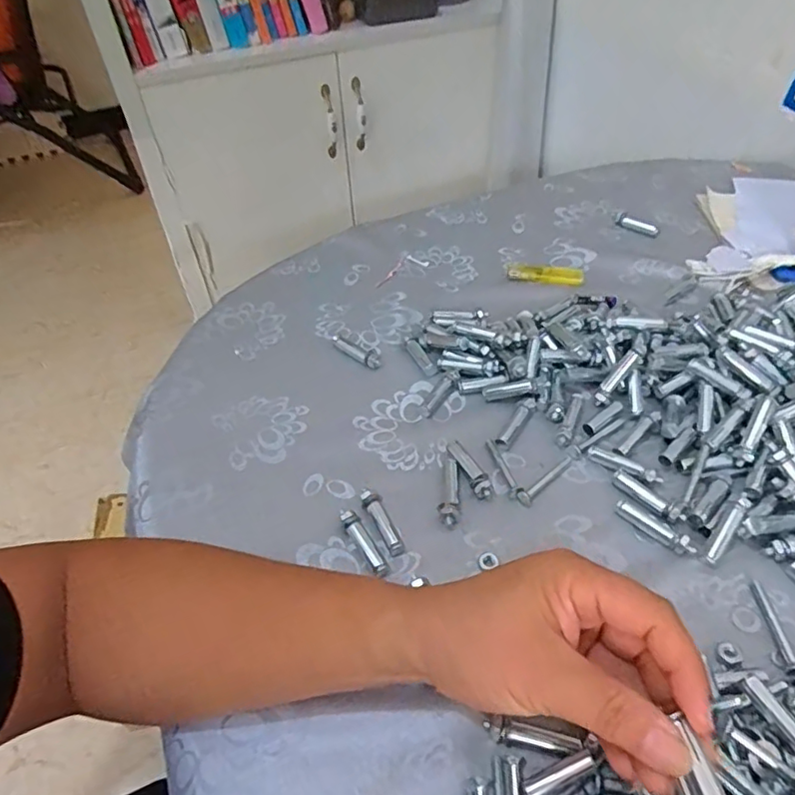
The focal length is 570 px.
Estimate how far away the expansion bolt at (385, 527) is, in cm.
40.9
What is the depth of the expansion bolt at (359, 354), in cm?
53.1
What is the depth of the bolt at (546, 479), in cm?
42.8
